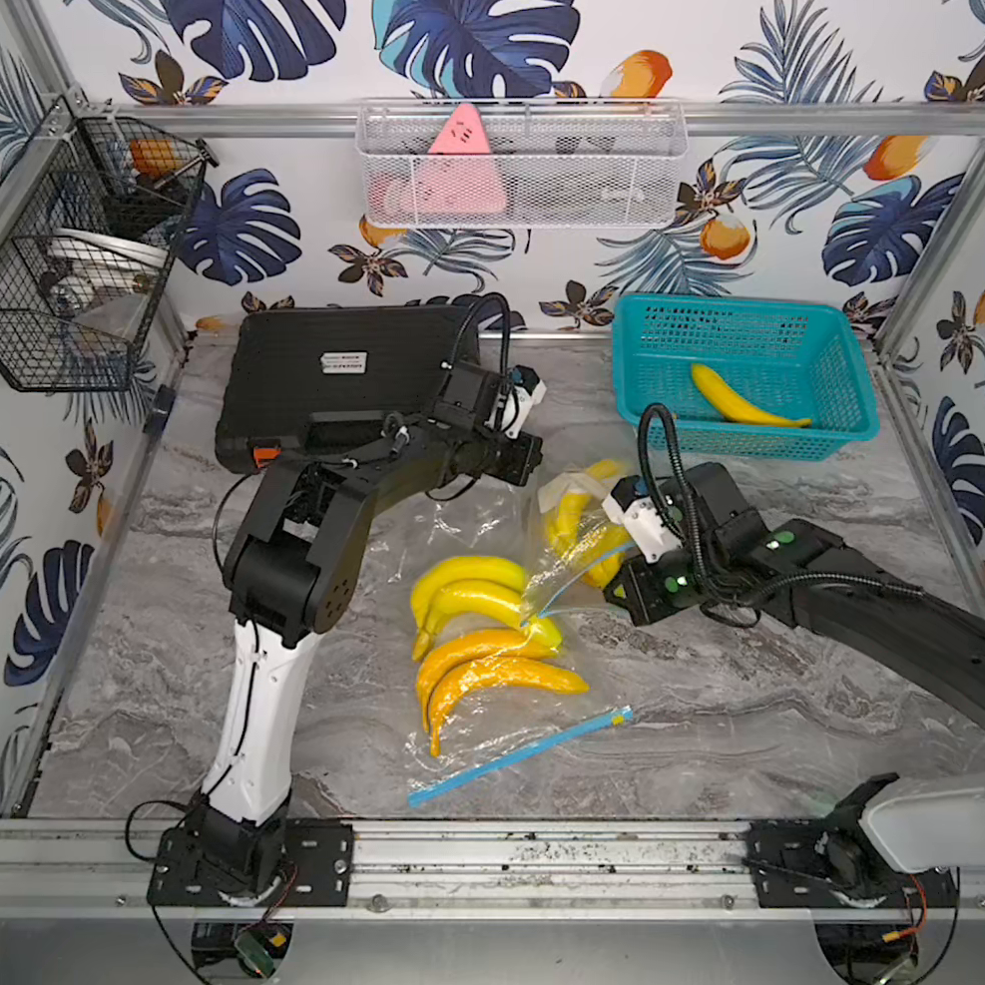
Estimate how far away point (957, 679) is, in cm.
48.8
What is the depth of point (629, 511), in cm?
78.1
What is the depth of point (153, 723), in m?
0.854
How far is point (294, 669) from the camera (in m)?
0.617
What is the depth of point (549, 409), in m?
1.150
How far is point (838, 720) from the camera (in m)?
0.859
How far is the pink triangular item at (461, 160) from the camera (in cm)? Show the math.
Actual size ≈ 13.6 cm
Edge pixels: (461, 103), (461, 217)
Size in pixels = 217 − 103 = 114 px
Focal length ≈ 740 px
Depth = focal length × actual size / size in pixels = 740 × 13.6 / 114 = 88.3 cm
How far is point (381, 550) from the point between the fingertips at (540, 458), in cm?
25.1
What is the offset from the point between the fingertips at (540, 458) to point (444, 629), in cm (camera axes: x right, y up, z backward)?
-12.5, -20.4, 11.8
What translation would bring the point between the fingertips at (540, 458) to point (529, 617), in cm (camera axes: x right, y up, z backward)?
-2.5, -16.4, 21.4
